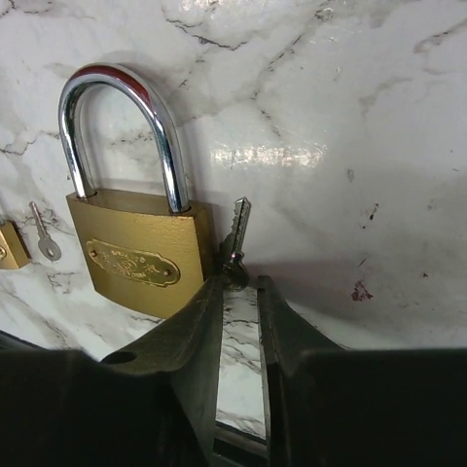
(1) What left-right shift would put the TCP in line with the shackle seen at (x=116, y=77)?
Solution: 4 cm to the left
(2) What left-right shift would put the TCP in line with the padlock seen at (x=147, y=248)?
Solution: 4 cm to the left
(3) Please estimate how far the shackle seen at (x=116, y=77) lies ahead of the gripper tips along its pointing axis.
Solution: 4 cm
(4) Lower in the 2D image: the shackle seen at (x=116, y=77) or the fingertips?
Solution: the fingertips
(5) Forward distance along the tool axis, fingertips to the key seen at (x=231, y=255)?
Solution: 1 cm
